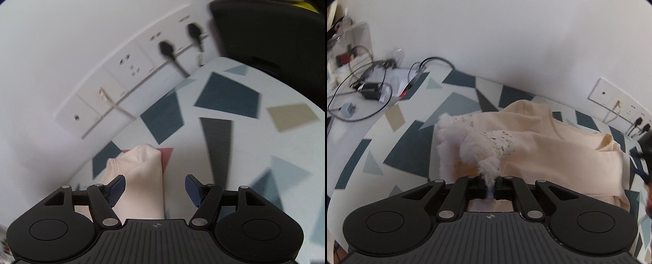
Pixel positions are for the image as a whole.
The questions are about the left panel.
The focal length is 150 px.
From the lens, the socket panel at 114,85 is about 31 centimetres away.
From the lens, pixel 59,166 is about 38 centimetres away.
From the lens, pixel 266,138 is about 17 centimetres away.
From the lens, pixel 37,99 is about 26 centimetres away.
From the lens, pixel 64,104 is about 29 centimetres away.
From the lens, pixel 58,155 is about 36 centimetres away.
